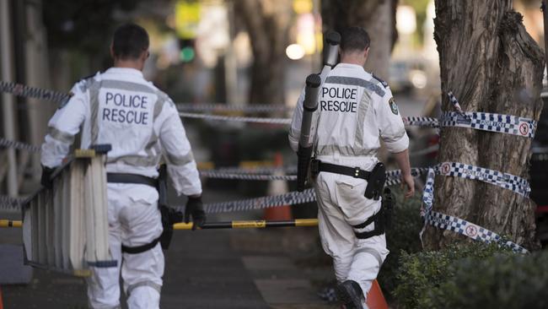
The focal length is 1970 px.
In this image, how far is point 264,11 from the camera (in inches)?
1679

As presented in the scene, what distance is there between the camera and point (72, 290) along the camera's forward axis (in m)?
16.7

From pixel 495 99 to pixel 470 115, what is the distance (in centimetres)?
21

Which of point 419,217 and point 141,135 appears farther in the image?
point 419,217

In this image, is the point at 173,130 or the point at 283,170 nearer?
the point at 173,130

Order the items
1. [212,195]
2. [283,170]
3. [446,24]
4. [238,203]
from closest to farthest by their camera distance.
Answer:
[446,24] → [238,203] → [283,170] → [212,195]

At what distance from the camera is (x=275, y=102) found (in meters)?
43.1

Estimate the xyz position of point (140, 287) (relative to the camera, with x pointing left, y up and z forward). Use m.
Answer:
(0.74, -0.74, 10.98)

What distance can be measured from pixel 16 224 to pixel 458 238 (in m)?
3.09

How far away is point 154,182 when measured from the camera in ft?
36.3

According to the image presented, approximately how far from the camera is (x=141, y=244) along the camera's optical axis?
1100cm

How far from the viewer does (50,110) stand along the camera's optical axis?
52.7 meters

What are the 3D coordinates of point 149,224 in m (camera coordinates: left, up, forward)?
(0.69, -0.39, 10.95)

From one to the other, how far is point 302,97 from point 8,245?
358 cm

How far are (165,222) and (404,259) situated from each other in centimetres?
165

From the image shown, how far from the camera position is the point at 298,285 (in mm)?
18062

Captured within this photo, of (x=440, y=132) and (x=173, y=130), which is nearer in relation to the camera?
(x=173, y=130)

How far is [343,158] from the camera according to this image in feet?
41.9

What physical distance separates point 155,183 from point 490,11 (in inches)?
134

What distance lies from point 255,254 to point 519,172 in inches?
364

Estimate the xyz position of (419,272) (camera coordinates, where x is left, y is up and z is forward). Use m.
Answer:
(-0.83, -0.67, 11.23)

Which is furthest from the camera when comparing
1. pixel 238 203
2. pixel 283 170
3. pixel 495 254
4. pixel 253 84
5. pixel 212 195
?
pixel 253 84

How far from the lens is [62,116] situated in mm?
10672
